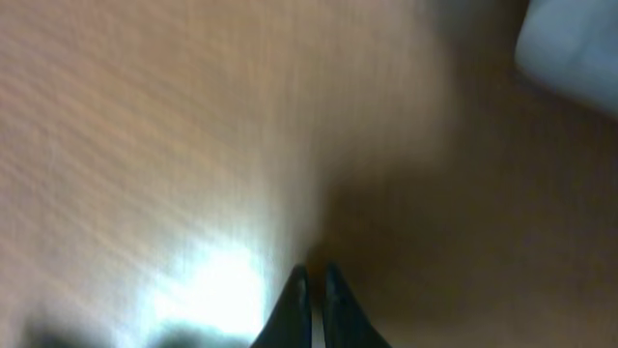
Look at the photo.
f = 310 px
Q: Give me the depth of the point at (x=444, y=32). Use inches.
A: about 3.8 in
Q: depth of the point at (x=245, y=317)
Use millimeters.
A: about 101 mm
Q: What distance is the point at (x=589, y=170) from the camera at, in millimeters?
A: about 93 mm
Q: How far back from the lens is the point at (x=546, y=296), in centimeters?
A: about 9.4 cm
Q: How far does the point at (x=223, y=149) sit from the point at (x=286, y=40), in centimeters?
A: about 4.1 cm
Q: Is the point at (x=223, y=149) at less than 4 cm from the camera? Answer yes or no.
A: no
